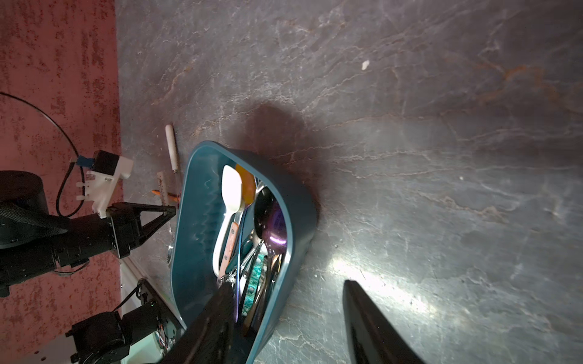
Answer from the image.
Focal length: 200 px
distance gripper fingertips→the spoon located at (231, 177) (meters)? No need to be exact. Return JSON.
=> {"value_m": 0.18}
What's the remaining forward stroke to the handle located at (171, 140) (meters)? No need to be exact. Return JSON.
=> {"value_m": 0.30}
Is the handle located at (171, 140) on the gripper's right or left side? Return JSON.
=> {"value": "left"}
